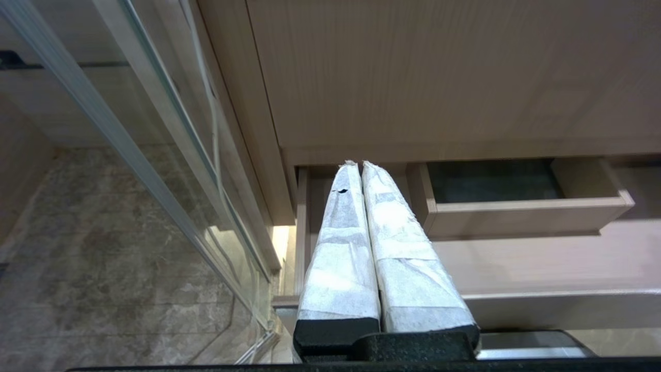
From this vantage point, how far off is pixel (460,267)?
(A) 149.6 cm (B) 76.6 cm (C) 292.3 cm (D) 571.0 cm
(B)
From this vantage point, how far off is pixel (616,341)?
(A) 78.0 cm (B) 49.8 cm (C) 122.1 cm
(A)
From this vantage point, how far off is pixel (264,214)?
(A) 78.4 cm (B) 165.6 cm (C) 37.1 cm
(A)
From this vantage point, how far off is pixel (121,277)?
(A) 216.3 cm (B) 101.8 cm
(B)
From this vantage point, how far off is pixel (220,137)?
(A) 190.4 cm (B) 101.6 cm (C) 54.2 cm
(C)
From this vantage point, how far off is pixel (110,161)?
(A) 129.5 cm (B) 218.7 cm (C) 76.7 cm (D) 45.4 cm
(A)
